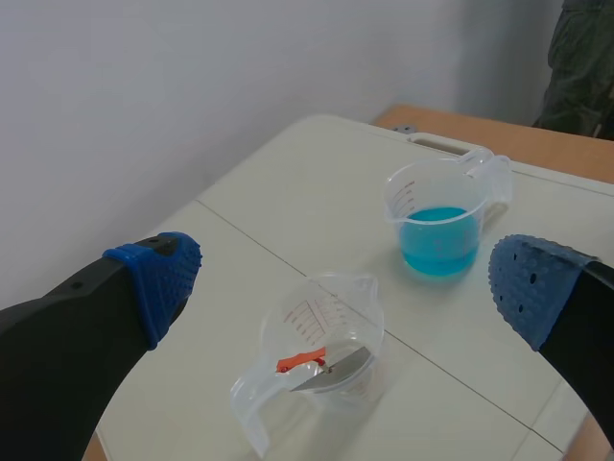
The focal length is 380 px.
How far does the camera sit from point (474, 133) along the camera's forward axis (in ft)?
2.869

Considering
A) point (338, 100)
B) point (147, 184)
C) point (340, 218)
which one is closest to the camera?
point (340, 218)

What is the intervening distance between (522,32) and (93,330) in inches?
71.10

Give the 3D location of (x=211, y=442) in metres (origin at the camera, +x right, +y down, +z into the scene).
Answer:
(-0.086, 0.178, 0.326)

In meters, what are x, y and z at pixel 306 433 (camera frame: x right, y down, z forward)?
(-0.003, 0.161, 0.308)

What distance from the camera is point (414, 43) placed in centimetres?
101.5

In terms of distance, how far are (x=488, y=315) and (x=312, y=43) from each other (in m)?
0.695

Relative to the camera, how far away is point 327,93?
0.881 meters

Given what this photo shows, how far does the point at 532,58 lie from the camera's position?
62.85 inches

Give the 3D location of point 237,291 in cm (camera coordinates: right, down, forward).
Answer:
(-8.5, 6.3, 44.3)

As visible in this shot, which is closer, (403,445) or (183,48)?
(403,445)

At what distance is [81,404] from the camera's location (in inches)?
2.90

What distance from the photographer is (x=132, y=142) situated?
2.109ft

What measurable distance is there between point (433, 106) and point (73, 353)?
49.57 inches

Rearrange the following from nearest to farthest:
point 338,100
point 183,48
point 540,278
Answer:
1. point 540,278
2. point 183,48
3. point 338,100

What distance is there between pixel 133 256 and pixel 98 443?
370 mm

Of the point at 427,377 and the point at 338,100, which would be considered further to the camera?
the point at 338,100

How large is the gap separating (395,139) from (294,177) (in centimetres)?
16.1

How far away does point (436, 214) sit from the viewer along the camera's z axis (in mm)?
402

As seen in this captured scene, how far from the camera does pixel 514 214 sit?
0.397 meters

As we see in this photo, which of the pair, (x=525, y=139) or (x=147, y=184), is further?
(x=525, y=139)

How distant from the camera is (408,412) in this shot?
29.6 centimetres

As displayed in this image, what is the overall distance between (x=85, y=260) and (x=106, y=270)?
678mm
